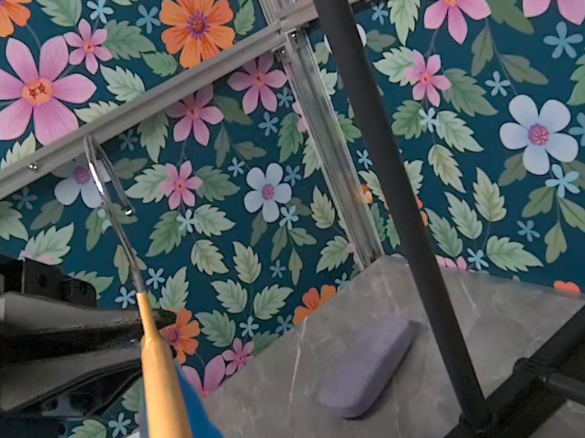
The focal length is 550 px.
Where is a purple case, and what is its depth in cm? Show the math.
Location: (347, 393)
Edge pixels: (335, 412), (399, 317)
Size in pixels = sqrt((399 - 335)^2 + (412 - 317)^2) = 115 px
Real size: about 14.6 cm
Distance from the camera = focal length * real size / size in pixels = 550 * 14.6 / 115 = 69.8 cm
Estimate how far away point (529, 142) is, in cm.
62.2
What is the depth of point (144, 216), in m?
0.812
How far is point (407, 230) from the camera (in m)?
0.421
